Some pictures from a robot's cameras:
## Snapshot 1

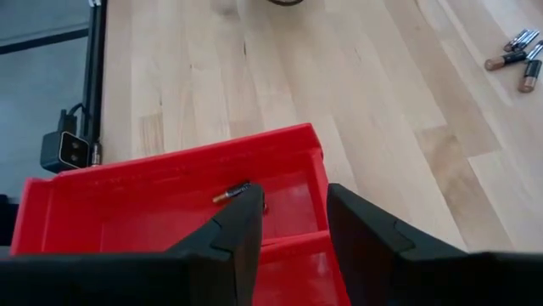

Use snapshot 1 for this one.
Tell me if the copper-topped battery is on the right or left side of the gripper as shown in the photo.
right
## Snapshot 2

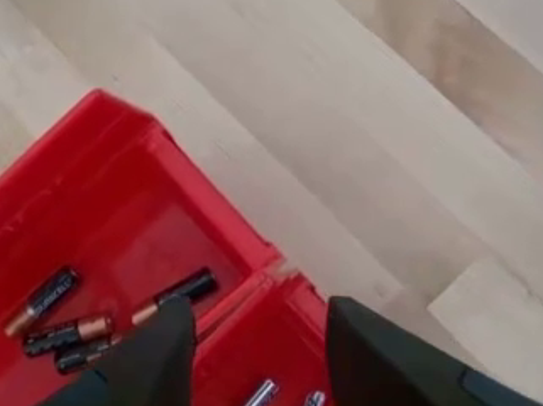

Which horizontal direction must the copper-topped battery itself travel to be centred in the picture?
right
